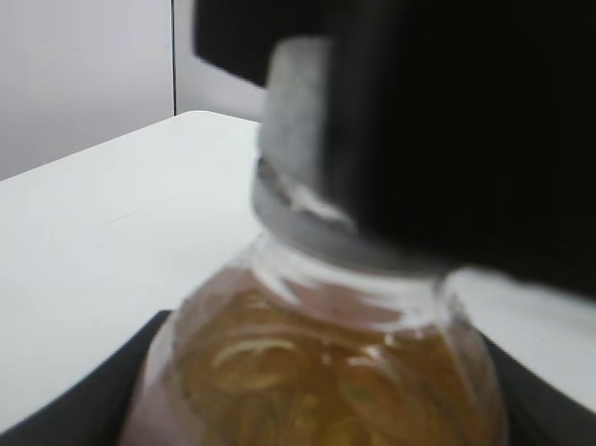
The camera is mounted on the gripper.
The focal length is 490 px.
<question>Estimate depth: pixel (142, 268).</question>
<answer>32 centimeters.</answer>
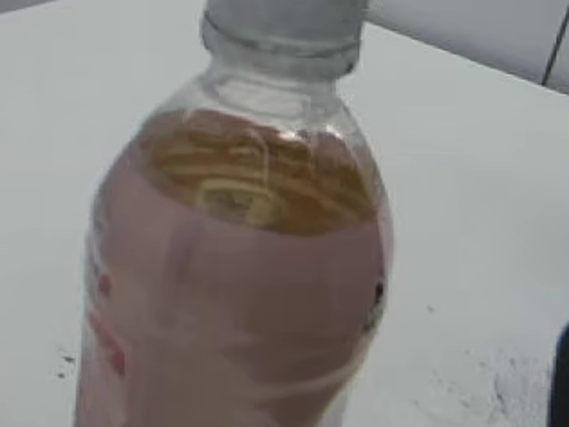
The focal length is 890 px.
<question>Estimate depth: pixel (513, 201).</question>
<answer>48 centimeters.</answer>
